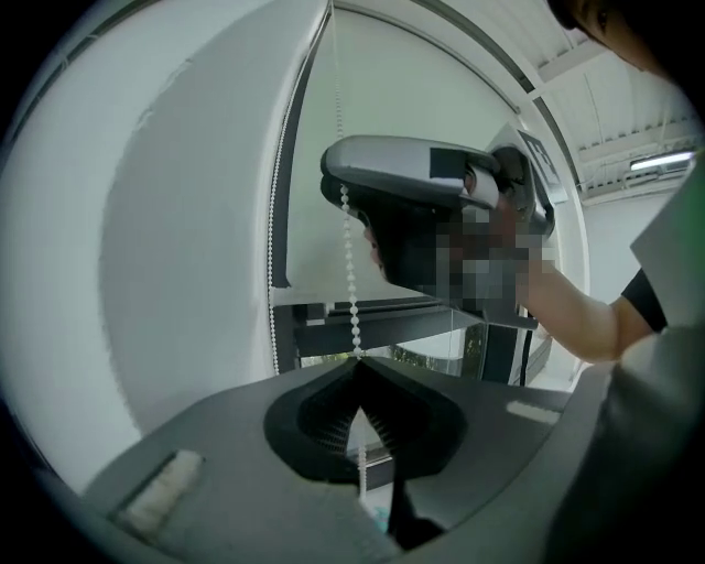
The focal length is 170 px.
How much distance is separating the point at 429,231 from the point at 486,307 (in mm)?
76

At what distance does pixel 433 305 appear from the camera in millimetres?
372

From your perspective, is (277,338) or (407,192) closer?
(407,192)

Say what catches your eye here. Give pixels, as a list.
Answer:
- bead chain (350, 264)

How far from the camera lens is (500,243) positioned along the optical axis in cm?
10.1

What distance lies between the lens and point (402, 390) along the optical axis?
0.178ft

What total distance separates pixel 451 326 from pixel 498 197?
38.6 centimetres

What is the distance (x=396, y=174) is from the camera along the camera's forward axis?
0.094 metres

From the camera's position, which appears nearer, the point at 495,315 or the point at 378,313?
the point at 495,315

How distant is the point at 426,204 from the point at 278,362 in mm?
273

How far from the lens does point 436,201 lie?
10.1 centimetres

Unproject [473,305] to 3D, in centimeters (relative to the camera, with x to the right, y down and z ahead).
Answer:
(9.2, 2.0, 11.1)

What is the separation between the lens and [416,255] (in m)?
0.135

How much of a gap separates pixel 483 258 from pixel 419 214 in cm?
6.1

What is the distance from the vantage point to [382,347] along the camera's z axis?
0.340 metres

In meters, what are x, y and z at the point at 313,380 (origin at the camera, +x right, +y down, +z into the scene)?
(-0.016, 0.040, 0.059)

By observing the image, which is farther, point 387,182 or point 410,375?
point 387,182

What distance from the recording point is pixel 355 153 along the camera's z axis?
0.095 meters
